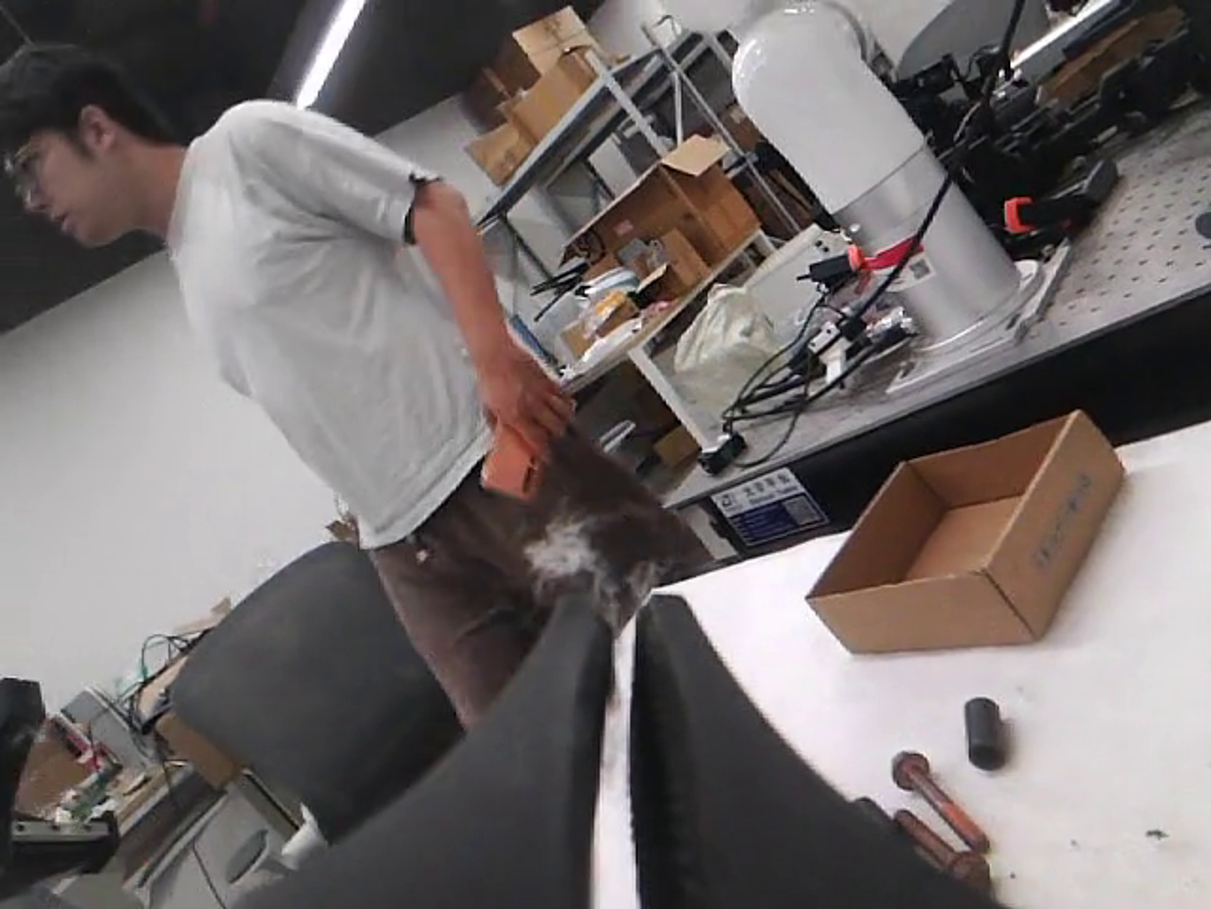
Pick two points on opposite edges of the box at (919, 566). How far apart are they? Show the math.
True size ≈ 19.0 cm
Edge pixels: (809, 599), (1110, 510)
Apparent size = √((1110 − 809)² + (599 − 510)²) = 314 px
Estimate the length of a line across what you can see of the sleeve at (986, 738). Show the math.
True size ≈ 3.8 cm
Edge pixels: (981, 697), (990, 772)
Apparent size = √((990 − 981)² + (772 − 697)²) = 76 px
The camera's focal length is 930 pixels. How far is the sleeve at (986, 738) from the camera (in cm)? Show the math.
Depth = focal length × true size / apparent size = 930 × 3.8 / 76 = 46.5 cm
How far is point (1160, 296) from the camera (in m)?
0.640
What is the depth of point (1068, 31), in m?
1.104
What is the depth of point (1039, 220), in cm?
89.8
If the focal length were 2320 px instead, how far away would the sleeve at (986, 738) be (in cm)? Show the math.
Depth = focal length × true size / apparent size = 2320 × 3.8 / 76 = 116.0 cm
